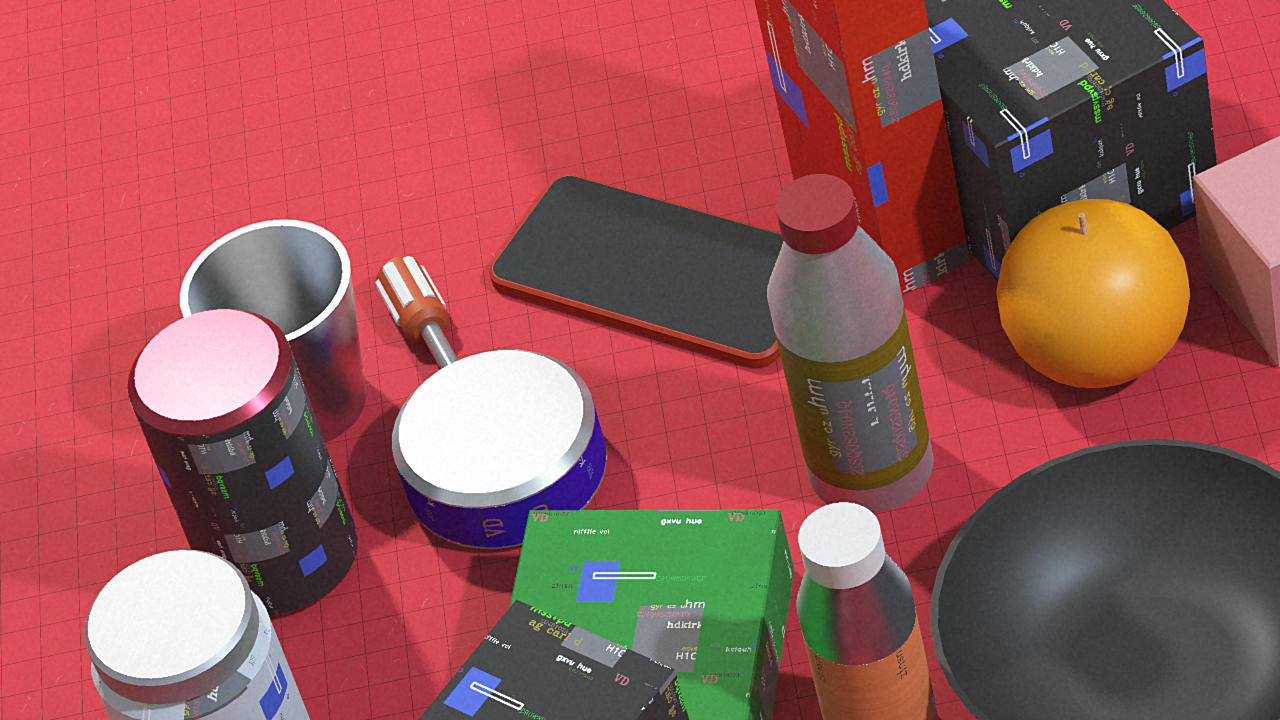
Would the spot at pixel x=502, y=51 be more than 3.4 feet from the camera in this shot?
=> Yes
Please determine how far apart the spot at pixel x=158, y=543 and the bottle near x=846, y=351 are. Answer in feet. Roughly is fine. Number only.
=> 1
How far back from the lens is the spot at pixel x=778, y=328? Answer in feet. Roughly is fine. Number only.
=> 5
